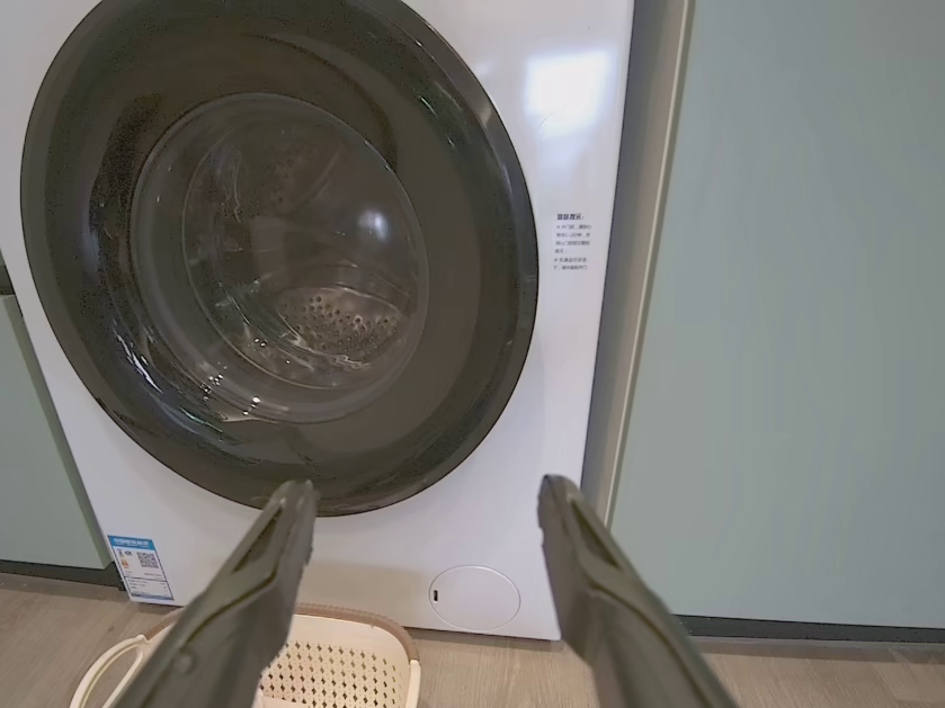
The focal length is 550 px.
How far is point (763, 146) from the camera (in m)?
0.42
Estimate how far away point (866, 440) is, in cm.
52.2
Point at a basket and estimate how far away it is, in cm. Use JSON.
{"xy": [345, 671], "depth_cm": 59.4}
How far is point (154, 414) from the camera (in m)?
0.58
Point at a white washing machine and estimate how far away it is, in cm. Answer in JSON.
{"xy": [300, 178], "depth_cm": 48.6}
